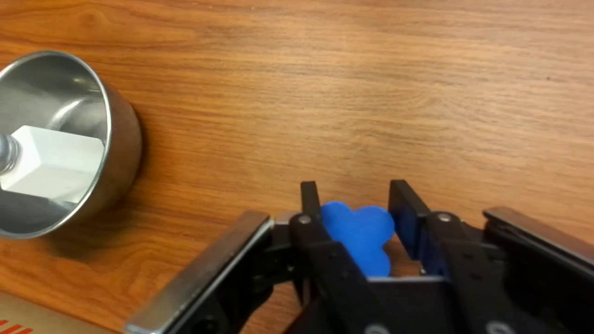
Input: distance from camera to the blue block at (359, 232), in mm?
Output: It's 147 mm away.
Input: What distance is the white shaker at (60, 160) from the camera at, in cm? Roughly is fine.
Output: I'd estimate 21 cm.
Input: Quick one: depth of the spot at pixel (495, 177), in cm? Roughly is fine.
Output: It's roughly 19 cm from the lens.
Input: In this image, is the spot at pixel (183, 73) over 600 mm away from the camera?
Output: no
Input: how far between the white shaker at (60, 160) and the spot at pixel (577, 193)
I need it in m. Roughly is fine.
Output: ~0.30 m
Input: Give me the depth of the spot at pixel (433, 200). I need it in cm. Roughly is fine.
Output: Close to 20 cm.
